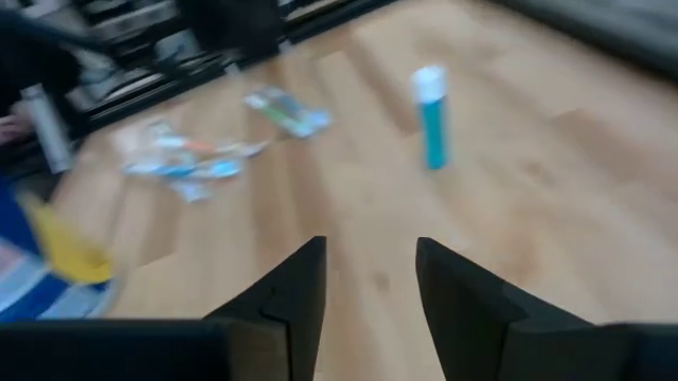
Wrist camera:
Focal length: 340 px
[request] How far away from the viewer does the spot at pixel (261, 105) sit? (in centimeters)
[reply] Close to 51.4 cm.
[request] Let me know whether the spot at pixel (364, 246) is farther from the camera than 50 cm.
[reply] no
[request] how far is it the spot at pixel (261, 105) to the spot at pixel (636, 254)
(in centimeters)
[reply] Straight line: 45.8 cm.
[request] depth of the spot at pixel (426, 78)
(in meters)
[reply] Close to 0.268 m.
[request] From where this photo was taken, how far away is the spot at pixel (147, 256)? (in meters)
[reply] The depth is 0.363 m.
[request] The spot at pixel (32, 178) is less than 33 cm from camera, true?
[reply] no
